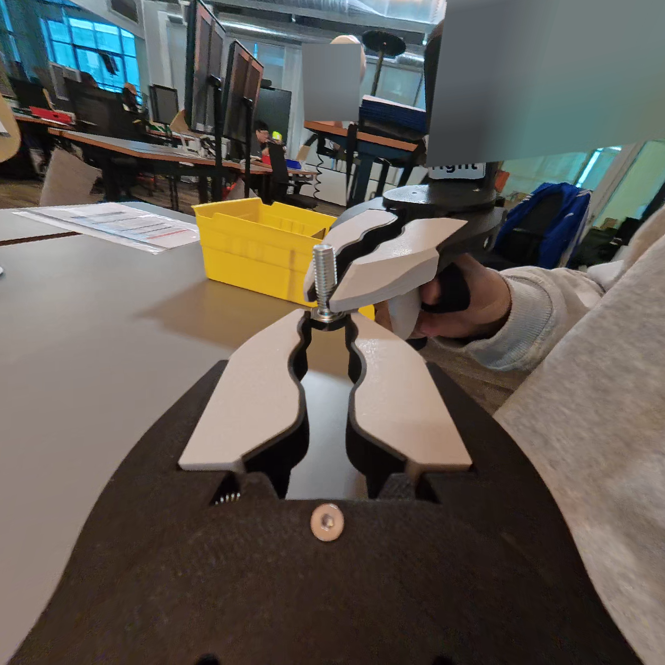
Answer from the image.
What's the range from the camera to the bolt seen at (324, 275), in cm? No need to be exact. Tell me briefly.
The z-distance from the camera to the bolt seen at (324, 275) is 12 centimeters.

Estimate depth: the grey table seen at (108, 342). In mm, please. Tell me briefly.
The z-distance from the camera to the grey table seen at (108, 342) is 270 millimeters.

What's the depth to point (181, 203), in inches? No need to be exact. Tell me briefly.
Point (181, 203) sits 152 inches from the camera.

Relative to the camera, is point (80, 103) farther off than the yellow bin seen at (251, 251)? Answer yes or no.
Yes

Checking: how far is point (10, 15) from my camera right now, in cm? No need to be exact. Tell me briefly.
Measured from the camera, point (10, 15) is 463 centimeters away.

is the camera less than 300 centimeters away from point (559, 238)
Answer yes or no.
Yes

